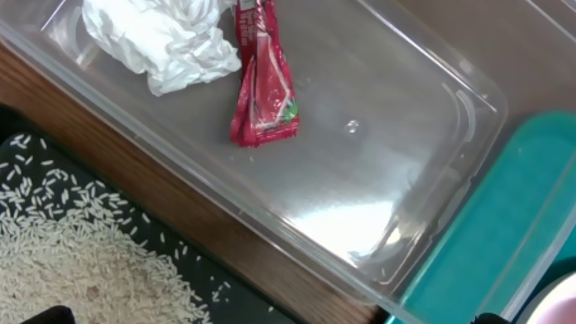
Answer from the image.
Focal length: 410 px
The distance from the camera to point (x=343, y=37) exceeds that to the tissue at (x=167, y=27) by 7.7 centimetres.
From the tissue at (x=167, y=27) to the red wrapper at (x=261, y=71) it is 6.0 centimetres.
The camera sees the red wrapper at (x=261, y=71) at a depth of 25.2 centimetres.
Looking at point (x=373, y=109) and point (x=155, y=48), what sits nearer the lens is point (x=155, y=48).
